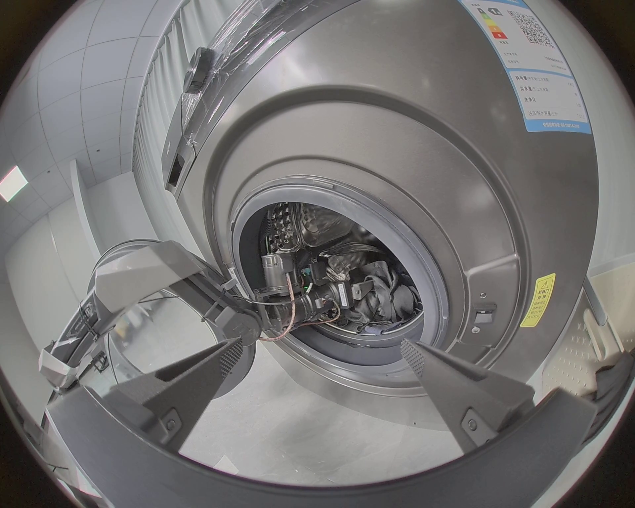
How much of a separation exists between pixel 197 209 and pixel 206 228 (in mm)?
39

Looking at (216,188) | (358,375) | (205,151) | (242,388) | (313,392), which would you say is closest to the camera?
(205,151)

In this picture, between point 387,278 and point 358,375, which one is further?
point 387,278

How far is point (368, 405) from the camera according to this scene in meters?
0.327

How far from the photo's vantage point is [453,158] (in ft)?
0.255

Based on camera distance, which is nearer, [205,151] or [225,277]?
[205,151]

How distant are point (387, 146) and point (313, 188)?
0.219 feet

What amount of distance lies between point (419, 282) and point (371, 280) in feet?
0.695

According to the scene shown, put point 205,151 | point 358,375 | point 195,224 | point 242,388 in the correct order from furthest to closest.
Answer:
point 242,388, point 195,224, point 358,375, point 205,151

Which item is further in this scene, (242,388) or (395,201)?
(242,388)

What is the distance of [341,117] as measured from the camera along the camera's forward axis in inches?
3.90

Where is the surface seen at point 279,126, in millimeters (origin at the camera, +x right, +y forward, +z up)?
(-34, 125, 109)

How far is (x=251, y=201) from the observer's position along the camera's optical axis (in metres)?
0.185

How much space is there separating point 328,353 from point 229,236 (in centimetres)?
28.3

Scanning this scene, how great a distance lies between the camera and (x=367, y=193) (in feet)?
0.402

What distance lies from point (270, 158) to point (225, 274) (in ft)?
0.915

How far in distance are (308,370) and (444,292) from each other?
39.1cm

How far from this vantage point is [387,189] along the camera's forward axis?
114 millimetres

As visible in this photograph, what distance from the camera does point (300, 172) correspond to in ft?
0.468

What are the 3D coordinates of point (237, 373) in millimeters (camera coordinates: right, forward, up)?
(-202, 350, -301)

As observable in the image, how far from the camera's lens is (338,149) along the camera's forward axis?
115mm

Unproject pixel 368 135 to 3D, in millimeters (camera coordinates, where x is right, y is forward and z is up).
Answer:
(33, 98, 79)

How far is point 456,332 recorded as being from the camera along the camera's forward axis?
0.131m
